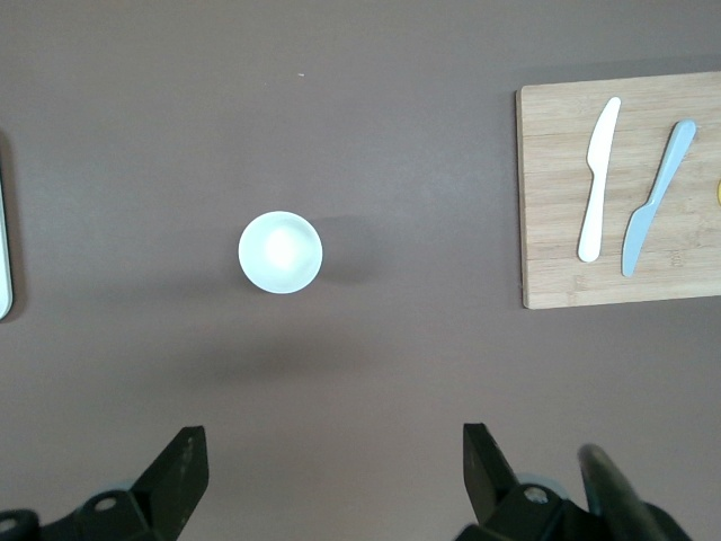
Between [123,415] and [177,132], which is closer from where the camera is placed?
[177,132]

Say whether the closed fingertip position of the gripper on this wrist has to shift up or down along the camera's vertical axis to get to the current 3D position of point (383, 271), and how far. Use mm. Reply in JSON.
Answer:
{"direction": "up", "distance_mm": 61}

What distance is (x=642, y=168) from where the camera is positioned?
459 mm

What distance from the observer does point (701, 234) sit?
470 millimetres

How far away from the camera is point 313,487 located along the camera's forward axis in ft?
1.674

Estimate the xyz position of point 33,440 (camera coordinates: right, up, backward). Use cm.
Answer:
(-38.1, -19.4, -49.9)

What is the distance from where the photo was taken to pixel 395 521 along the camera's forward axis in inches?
20.34

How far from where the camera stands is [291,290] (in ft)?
1.319

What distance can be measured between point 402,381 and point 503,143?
0.286 metres

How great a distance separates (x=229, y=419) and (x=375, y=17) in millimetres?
470

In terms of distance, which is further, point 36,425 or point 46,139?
point 36,425

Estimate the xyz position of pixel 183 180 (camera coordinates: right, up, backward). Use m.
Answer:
(-0.195, 0.099, -0.470)

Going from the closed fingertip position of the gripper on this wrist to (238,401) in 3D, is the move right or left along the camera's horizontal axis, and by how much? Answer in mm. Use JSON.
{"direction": "left", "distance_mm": 132}

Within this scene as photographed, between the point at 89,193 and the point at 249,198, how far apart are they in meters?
0.174

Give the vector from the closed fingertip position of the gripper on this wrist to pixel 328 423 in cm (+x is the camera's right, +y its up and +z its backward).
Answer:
(-2.9, -11.4, -33.8)

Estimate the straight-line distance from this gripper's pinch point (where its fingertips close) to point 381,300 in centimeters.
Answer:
32.7

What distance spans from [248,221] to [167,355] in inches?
7.03

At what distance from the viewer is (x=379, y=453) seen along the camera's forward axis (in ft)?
1.663

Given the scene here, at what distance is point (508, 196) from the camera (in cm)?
47.7

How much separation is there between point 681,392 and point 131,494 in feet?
1.937

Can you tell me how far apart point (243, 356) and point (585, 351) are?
15.34 inches

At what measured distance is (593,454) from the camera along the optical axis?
0.131 meters

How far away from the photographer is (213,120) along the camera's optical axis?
0.464 metres

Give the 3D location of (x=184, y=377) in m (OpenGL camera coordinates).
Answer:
(-0.204, -0.119, -0.494)
